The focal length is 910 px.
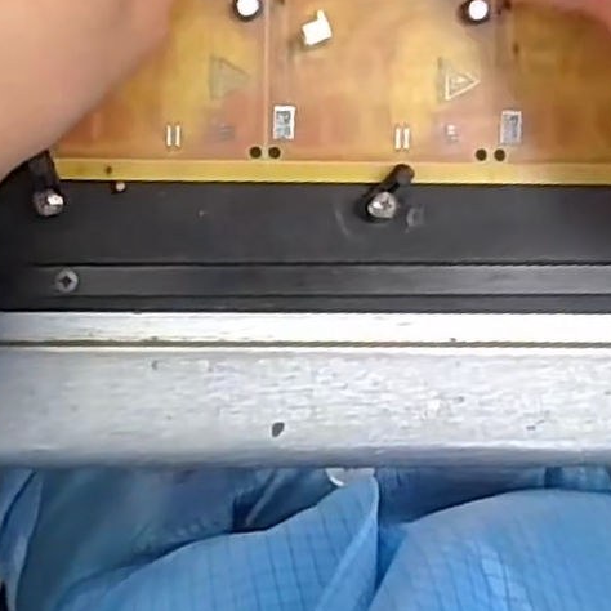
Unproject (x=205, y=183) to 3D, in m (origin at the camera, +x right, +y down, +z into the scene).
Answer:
(-0.031, -0.039, 0.282)

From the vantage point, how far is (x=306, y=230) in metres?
0.287

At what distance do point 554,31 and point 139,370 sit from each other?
6.55 inches

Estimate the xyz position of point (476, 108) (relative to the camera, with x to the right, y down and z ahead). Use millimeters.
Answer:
(54, -63, 285)

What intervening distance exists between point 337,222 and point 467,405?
69 mm

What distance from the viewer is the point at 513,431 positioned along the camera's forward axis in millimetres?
292

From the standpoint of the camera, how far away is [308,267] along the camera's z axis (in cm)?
28.9

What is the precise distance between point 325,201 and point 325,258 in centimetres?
1.8

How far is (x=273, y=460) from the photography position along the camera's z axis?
0.951ft

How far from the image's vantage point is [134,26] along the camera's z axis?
220mm

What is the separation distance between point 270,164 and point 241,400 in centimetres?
7.3

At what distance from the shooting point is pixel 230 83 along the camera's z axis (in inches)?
10.90

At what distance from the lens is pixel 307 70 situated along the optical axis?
10.98 inches

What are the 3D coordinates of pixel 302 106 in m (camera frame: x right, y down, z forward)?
(-0.001, -0.063, 0.281)

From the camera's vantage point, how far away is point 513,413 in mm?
292

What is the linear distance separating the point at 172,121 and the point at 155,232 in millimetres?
35

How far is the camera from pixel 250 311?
289 mm

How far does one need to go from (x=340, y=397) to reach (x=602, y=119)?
12.1cm
